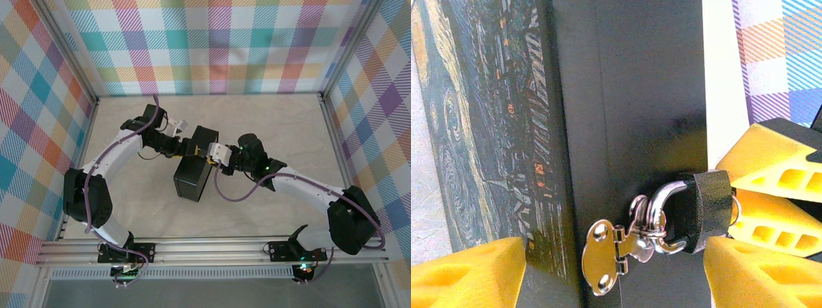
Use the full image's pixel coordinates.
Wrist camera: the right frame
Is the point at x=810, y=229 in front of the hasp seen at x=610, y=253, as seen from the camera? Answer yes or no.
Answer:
no
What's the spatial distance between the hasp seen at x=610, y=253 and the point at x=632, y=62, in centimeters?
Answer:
around 6.4 cm
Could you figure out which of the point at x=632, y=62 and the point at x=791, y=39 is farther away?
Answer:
the point at x=791, y=39
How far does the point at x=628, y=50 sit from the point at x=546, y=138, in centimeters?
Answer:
around 3.9 cm
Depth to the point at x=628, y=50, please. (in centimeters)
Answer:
around 8.2 cm
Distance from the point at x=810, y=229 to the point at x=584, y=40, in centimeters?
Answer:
around 14.4 cm
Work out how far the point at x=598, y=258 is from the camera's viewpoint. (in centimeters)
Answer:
around 7.9 cm
